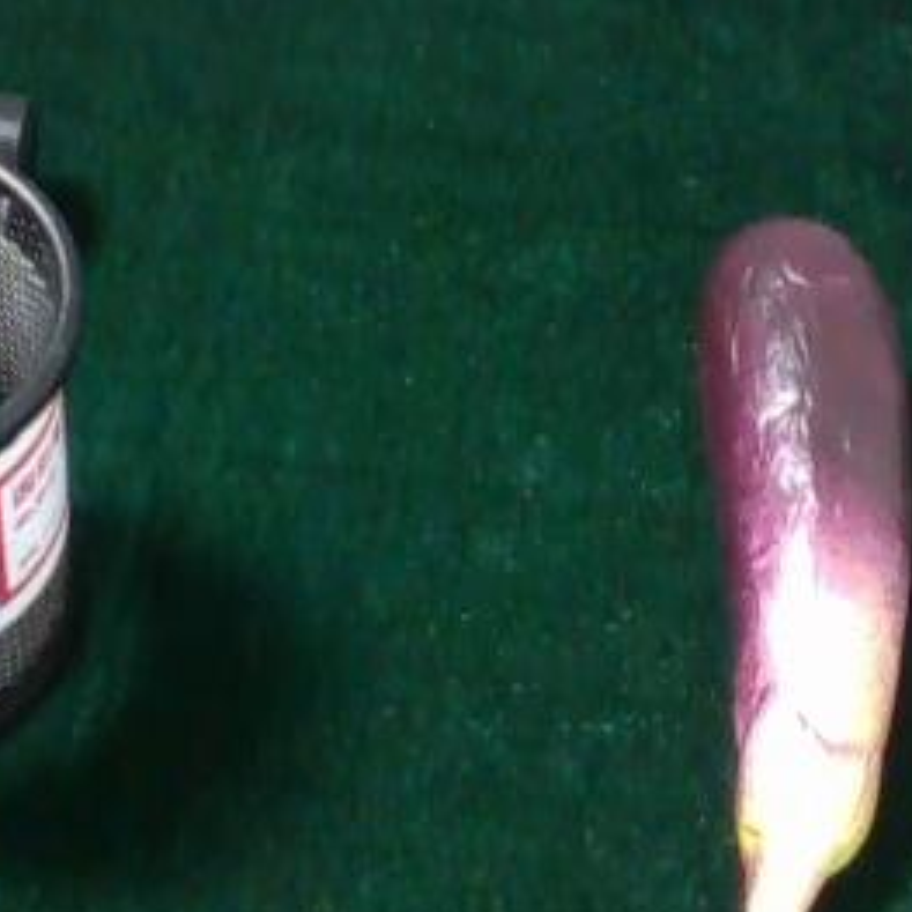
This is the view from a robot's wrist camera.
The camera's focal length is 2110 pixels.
- narrower than 0.06 m, the eggplant @ (813, 514)?
- Yes
- depth from camera for the eggplant @ (813, 514)
- 0.43 m
